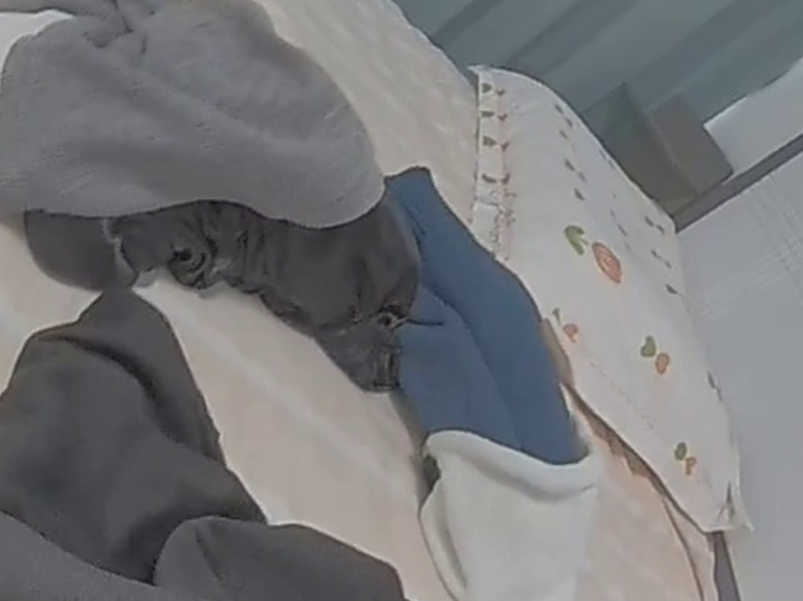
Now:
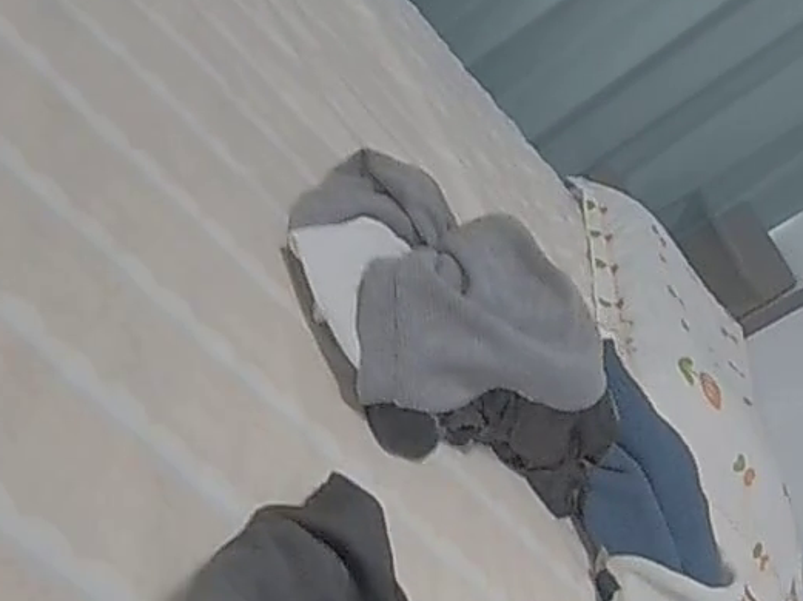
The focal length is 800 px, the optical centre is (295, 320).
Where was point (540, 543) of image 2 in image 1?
[323, 416]
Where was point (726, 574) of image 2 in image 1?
[582, 451]
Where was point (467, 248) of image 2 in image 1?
[160, 22]
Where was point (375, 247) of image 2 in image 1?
[42, 31]
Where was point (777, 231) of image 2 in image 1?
[713, 123]
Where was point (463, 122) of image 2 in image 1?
out of view
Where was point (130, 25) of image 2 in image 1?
out of view
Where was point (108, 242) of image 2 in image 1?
out of view
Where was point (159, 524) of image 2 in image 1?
out of view
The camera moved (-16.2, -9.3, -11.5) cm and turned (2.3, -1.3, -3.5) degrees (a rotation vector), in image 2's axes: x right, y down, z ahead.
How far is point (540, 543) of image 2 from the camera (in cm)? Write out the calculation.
Match in image 1: (323, 416)
Lens distortion: too large to triangulate
Depth by eye ≈ 58.0 cm
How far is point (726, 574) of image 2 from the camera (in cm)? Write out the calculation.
Match in image 1: (582, 451)
Lens distortion: too large to triangulate
Depth by eye ≈ 56.3 cm
